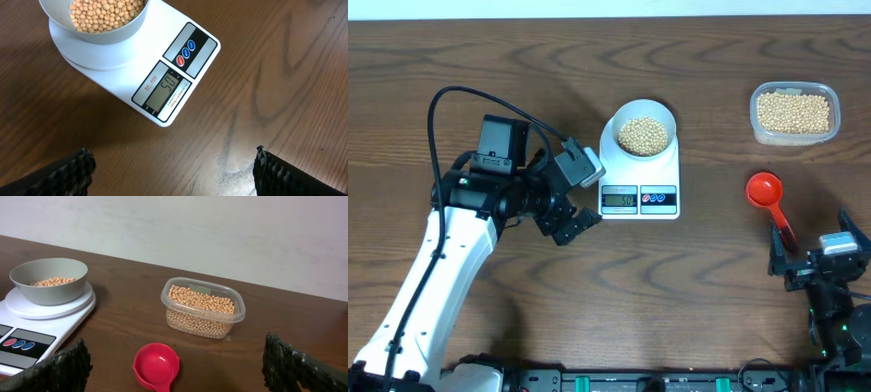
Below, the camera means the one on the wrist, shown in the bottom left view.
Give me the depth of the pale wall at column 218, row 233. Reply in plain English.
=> Close to 0.553 m.
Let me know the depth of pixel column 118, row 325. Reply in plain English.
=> Depth: 0.345 m.
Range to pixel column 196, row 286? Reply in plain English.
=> Pixel column 196, row 286 sits about 0.393 m away.
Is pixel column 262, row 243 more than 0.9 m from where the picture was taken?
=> No
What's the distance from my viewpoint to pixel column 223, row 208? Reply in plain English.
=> It's 0.517 m away.
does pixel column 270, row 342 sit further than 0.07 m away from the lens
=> Yes
